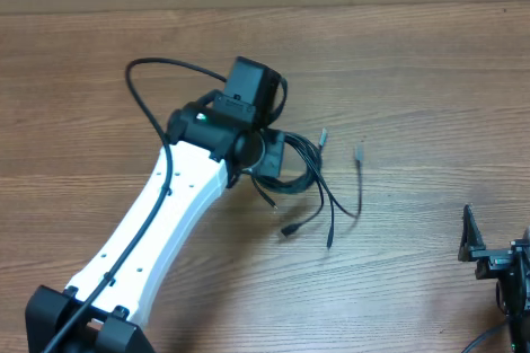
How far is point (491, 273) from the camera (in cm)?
71.0
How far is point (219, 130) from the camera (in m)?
0.52
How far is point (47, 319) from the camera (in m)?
0.40
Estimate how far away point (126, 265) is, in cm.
43.3
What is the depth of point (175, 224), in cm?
46.4
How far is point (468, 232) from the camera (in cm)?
71.2
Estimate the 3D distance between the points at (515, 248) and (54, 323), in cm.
55.7
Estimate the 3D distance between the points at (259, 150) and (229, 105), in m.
0.09
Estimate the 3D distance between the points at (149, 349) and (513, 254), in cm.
48.0
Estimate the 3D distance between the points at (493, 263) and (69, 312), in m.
0.51
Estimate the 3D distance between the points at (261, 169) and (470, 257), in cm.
31.1
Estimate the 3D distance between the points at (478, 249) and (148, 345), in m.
0.45
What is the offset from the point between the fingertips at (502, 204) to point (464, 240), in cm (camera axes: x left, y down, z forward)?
5.6, 5.2, -0.1
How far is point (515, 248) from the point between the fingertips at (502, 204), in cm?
8.3
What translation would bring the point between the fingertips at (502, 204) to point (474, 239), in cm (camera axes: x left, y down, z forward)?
5.6, 4.6, -4.6
